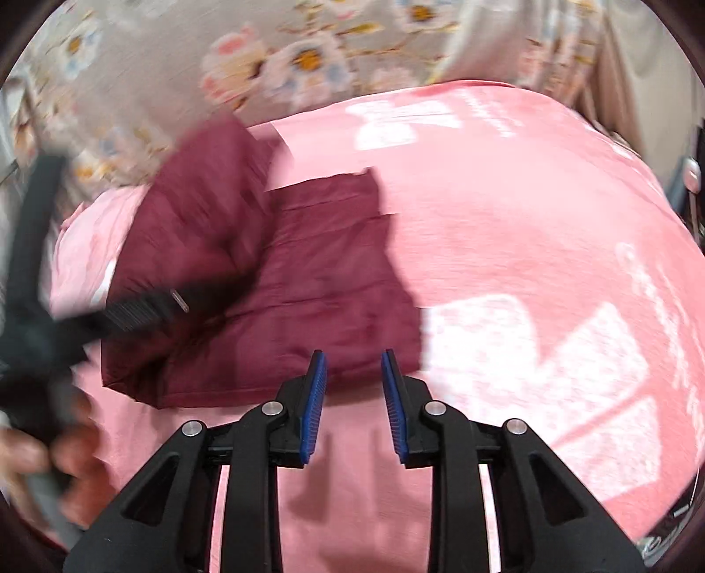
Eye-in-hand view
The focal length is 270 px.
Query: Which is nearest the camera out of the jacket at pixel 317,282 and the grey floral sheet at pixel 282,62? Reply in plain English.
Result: The jacket, I think.
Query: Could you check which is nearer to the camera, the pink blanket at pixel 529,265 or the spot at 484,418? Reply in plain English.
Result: That would be the spot at 484,418.
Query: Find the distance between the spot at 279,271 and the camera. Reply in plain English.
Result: The depth is 24.0 cm.
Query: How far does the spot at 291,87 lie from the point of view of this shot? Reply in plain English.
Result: That's 52.8 cm.
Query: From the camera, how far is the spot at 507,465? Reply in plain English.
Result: Close to 5.2 cm.
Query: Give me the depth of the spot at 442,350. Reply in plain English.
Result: 19.8 cm from the camera.
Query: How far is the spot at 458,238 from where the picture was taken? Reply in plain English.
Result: I'd estimate 26.4 cm.
